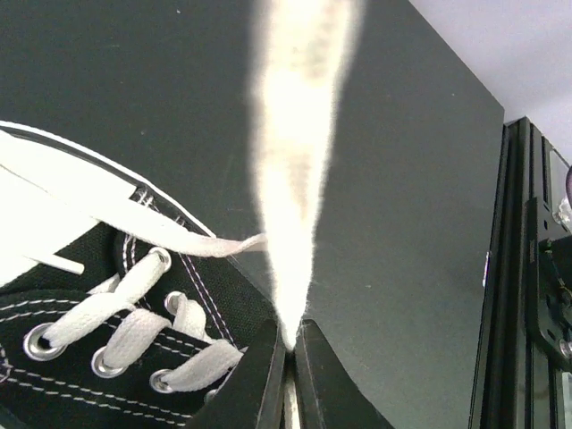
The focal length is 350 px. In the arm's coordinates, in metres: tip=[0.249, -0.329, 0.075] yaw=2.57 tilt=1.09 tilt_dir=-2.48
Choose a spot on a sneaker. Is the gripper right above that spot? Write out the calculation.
Sneaker: pixel (131, 315)
Spot straight below the gripper: (203, 369)
Gap right in the picture ≈ -0.038 m
Gap up in the picture ≈ 0.006 m
Picture right, in the arm's axes = (cos(yaw), sin(yaw)) = (cos(2.57), sin(2.57)) = (-0.841, 0.541)
Picture up, in the arm's axes = (-sin(yaw), cos(yaw)) = (-0.541, -0.841)
Move = gap right · picture right + gap up · picture up = -0.038 · (-0.841, 0.541) + 0.006 · (-0.541, -0.841) = (0.029, -0.026) m
Goal = tip + move = (0.249, -0.329) + (0.029, -0.026) = (0.278, -0.355) m
Distance to move = √(0.029² + (-0.026)²) = 0.039 m
Lined up (within 0.02 m)? 0.039 ≥ 0.02, so no
